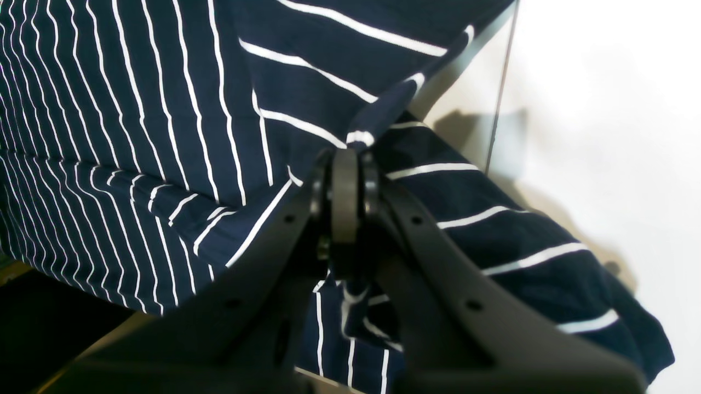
What's the depth to point column 626, row 220? No need to be exact. 14 centimetres, roughly.
How far apart, point to point, are point column 103, row 87 and point column 280, row 47? No need to be exact. Just about 20 centimetres.
How far is point column 475, row 194 from where the picture was taken? No need to be exact. Looks like 12 centimetres.
What's the camera depth reading for point column 103, row 87? No need to be exact. About 26 centimetres.
From the camera, how far is point column 628, row 108? No need to be exact. Roughly 12 centimetres from the viewpoint.
Of point column 350, row 215 and point column 304, row 47, which is a longer way from the camera? Farther: point column 304, row 47
How far away does point column 280, row 47 sit from the point where this was shot? No need to be exact. Depth: 16 centimetres.
